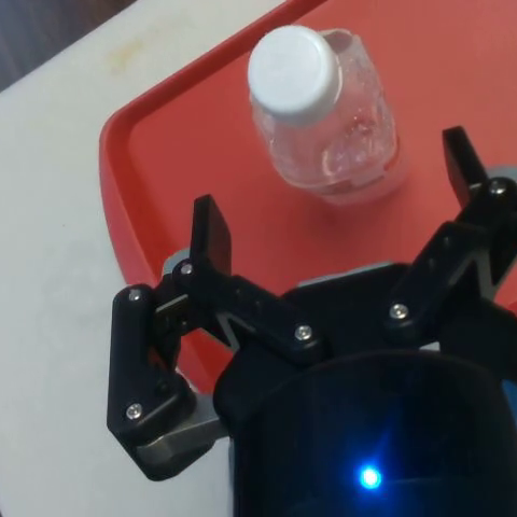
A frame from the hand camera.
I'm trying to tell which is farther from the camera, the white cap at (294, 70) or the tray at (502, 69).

the tray

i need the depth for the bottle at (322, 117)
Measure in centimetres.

24.6 cm

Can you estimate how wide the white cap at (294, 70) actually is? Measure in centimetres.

3.4 cm

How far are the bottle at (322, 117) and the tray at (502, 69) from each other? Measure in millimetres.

239 mm

